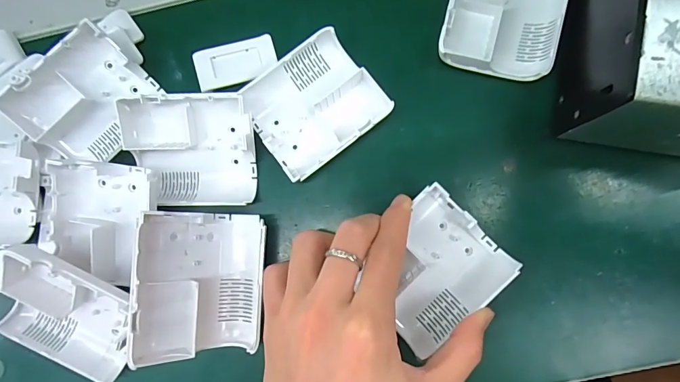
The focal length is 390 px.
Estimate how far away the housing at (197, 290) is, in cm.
22.3
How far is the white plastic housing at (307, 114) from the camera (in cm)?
25.3
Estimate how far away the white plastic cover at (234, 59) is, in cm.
26.8
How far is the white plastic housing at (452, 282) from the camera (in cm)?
23.1
